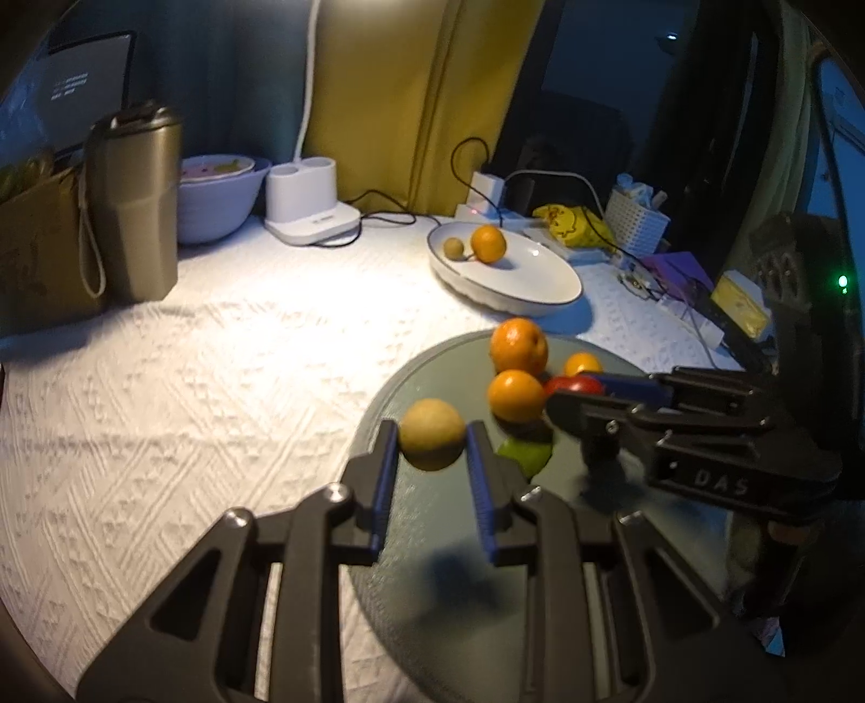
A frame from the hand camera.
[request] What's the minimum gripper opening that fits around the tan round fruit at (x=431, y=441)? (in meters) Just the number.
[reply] 0.024
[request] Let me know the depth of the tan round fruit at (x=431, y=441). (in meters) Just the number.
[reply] 0.110
